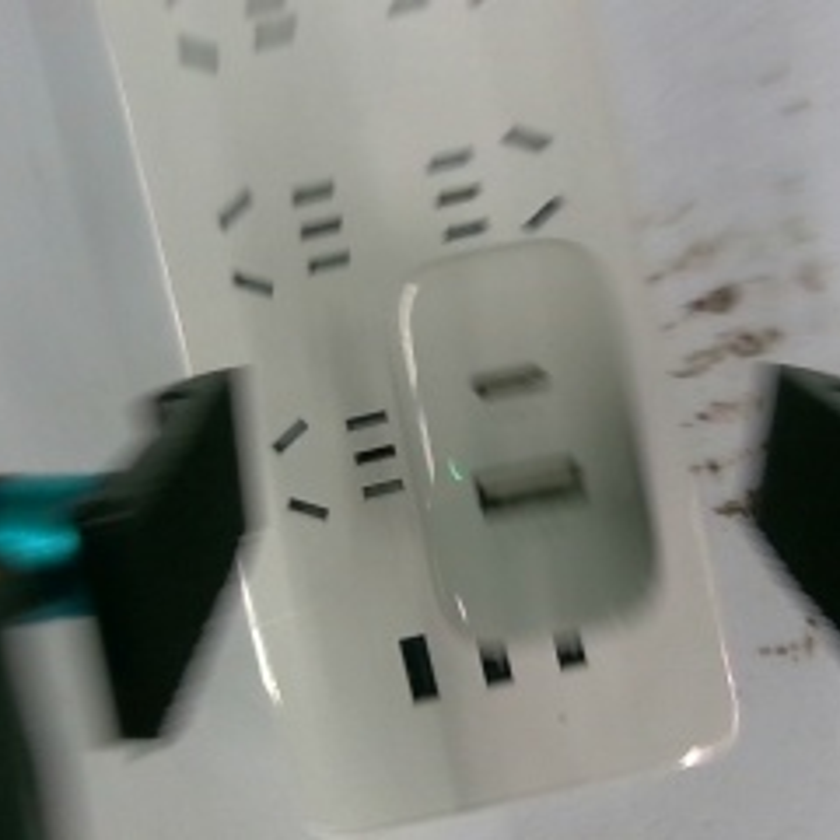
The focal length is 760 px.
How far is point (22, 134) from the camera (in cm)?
17.7
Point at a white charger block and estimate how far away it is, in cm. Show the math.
Position in the image: (530, 435)
Edges: (485, 248), (557, 641)
Apparent size = sqrt((557 - 485)^2 + (641 - 248)^2) = 400 px
Actual size: about 7.6 cm
Depth = focal length * actual size / apparent size = 760 * 7.6 / 400 = 14.4 cm
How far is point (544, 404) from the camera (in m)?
0.145
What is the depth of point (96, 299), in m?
0.176
